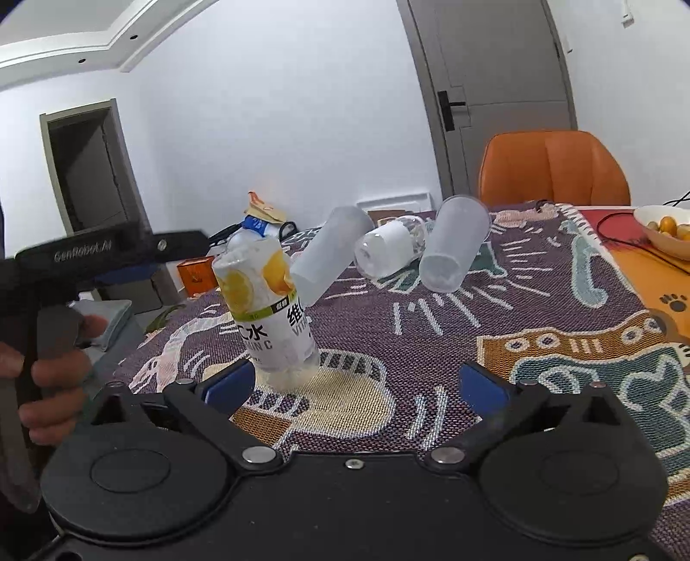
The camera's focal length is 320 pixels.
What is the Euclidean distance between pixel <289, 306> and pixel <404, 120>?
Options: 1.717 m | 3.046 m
1.717 m
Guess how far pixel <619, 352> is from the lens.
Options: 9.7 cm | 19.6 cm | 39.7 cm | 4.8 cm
19.6 cm
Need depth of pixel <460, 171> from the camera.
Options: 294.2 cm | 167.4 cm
167.4 cm
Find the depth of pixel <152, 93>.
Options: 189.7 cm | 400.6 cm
189.7 cm
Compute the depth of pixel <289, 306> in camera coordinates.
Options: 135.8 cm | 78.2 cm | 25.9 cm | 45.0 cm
25.9 cm
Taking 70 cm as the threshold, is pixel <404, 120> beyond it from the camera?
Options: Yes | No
Yes
